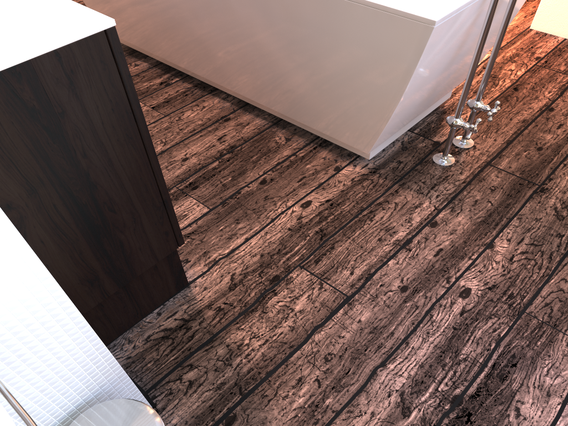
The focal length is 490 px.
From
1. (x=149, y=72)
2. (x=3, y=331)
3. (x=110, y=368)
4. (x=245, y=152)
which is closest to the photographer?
(x=3, y=331)

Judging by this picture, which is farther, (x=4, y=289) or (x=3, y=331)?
(x=3, y=331)

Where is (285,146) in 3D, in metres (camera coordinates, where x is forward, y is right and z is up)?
(2.08, 0.01, 0.37)

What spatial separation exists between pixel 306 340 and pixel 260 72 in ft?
3.62

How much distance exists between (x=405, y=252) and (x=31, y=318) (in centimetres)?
119

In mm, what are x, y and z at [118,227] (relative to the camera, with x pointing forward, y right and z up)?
(1182, -397, 12)

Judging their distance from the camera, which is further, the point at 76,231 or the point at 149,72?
the point at 149,72

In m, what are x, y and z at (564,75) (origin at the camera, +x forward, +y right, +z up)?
(2.41, 1.38, 0.77)

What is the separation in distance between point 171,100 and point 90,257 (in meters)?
1.36

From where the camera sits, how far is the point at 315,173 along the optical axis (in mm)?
1948

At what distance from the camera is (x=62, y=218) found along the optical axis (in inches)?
40.9

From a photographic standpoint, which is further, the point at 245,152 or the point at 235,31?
the point at 245,152

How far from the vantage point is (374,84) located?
1602mm

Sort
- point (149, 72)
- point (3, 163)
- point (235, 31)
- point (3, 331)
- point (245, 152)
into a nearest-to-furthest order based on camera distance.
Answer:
point (3, 331)
point (3, 163)
point (235, 31)
point (245, 152)
point (149, 72)

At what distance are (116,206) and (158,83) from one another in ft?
4.95

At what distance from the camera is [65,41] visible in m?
0.84

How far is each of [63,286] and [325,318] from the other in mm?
740

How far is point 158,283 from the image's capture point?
1464 millimetres

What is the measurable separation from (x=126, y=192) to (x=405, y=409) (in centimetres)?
91

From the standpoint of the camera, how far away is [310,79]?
5.89ft

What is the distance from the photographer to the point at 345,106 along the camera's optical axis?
177cm

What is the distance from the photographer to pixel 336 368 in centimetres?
139

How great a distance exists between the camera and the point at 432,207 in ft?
5.91
